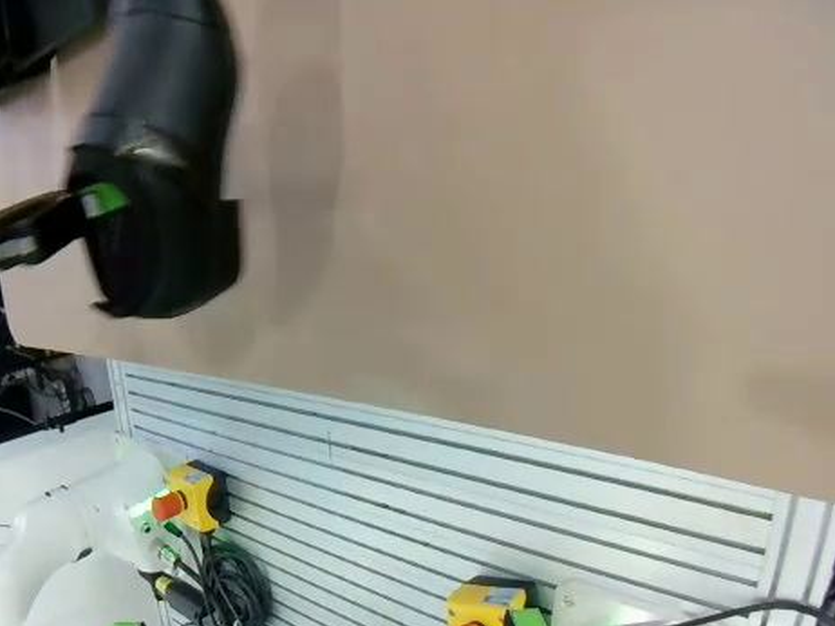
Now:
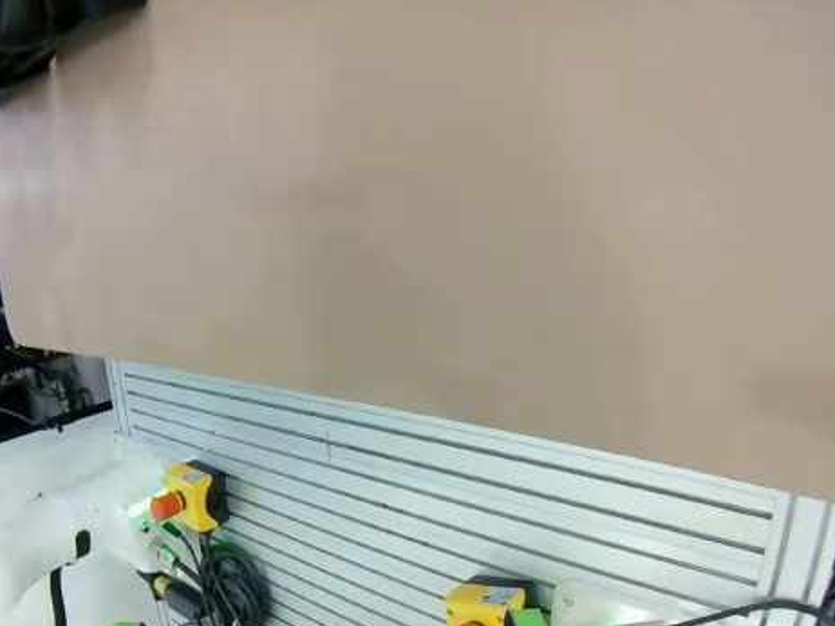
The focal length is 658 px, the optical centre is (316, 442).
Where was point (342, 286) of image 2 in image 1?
[342, 287]
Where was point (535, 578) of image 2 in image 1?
[536, 578]
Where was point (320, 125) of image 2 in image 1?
[320, 126]
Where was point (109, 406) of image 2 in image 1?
[110, 406]
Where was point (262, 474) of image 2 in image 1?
[263, 475]
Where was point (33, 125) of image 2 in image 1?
[34, 125]
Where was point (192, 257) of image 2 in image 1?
hidden
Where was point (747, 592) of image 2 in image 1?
[747, 593]
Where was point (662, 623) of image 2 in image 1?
[663, 623]
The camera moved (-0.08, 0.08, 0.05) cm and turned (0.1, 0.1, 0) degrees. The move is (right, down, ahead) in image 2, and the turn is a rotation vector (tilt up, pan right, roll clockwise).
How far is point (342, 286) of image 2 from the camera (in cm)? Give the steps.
Same point in image 1: (342, 287)
Lens distortion: small
Corrected for the turn = (342, 287) rotated by (-0.1, -0.1, 0) degrees = (341, 288)
Disparity in y = 288 - 286 = 2 px, too small to triangulate
Depth ~ 47.9 cm
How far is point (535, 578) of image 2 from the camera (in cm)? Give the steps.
Same point in image 1: (536, 578)
Lens distortion: too large to triangulate
Depth ~ 59.7 cm
